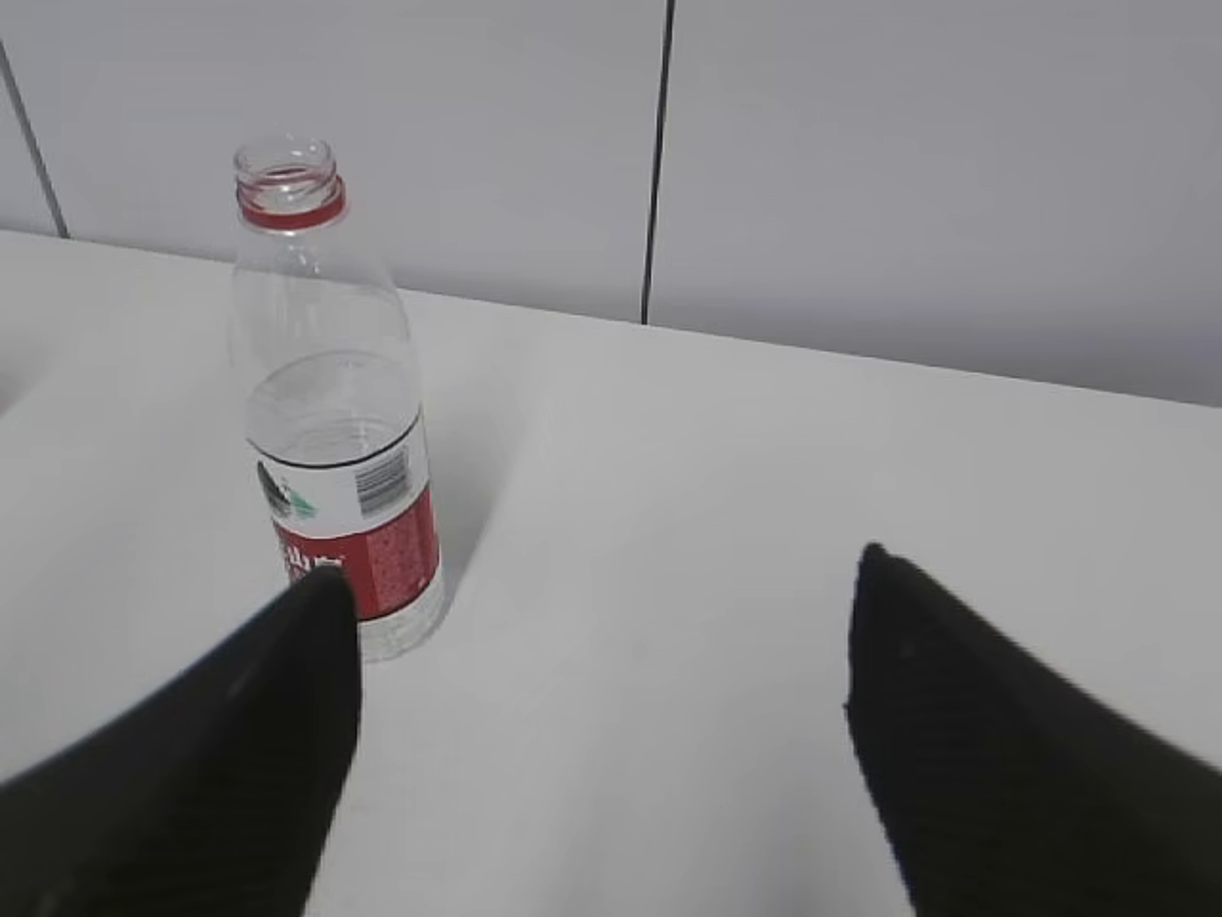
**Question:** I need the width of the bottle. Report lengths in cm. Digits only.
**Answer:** 6

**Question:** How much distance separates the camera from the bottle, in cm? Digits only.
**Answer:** 31

